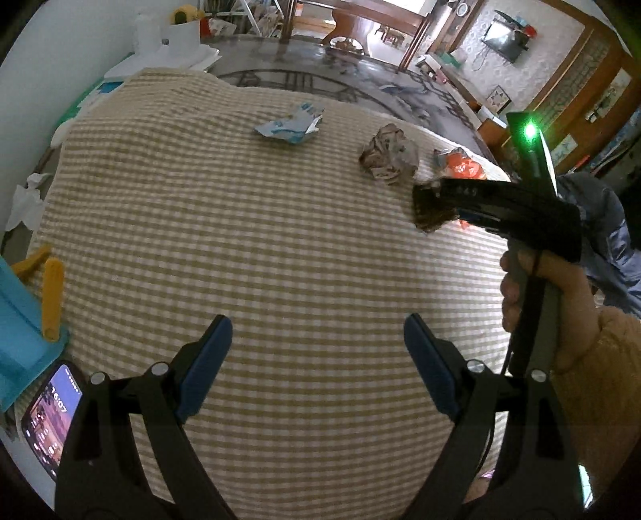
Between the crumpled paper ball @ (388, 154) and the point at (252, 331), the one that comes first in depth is the point at (252, 331).
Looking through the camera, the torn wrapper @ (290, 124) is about 24.1 centimeters away.
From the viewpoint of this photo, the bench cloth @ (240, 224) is 21.0 centimeters away.
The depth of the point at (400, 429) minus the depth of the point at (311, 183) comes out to -8.6 centimeters.
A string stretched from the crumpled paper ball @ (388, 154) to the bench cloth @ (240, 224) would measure 16.4 centimeters.
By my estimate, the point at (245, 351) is 16.6 centimeters from the camera.
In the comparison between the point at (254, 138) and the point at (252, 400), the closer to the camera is the point at (252, 400).
